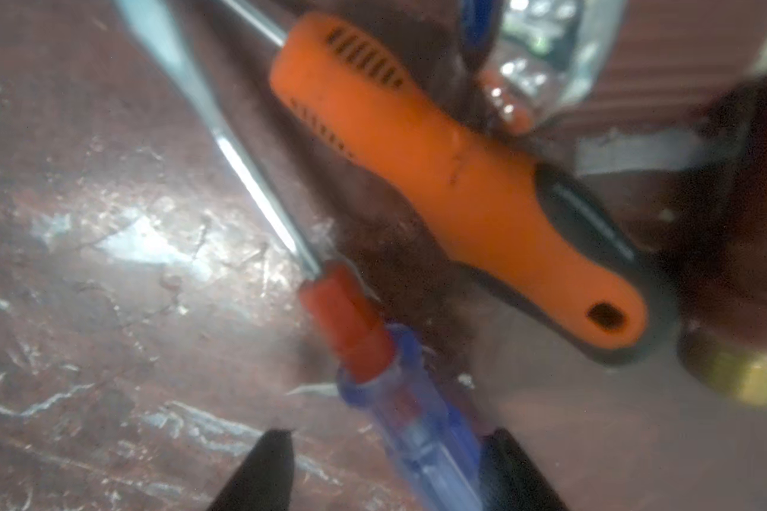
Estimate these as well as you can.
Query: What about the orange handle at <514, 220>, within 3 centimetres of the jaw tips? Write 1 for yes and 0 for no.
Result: 0
